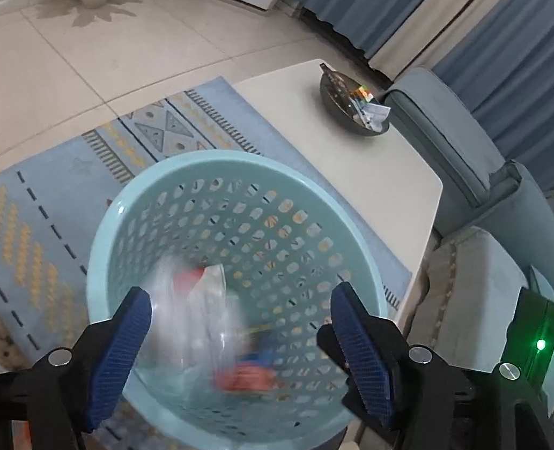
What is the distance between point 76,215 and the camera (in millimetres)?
431

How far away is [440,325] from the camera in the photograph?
1.069 meters

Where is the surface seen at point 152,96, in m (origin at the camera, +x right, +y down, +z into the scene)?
(-0.482, -0.507, 1.162)

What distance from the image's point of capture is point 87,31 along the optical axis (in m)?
1.146

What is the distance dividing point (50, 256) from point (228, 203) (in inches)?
10.82

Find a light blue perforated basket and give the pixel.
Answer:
(187, 196)

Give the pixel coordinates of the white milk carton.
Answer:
[187,314]

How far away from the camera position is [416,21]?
185.4 cm

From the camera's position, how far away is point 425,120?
1336 mm

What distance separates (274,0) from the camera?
2.002 metres

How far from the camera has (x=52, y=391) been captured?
59 millimetres

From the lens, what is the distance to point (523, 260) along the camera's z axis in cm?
123.0

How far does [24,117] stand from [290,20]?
213.2 centimetres

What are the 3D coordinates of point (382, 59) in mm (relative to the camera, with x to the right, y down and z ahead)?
(812, -1210, 2157)

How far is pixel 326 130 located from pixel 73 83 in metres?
0.947

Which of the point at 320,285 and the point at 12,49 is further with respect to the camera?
the point at 12,49

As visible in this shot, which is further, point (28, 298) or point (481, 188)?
point (481, 188)

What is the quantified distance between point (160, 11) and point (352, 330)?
6.521 feet

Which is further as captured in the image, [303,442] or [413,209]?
[413,209]
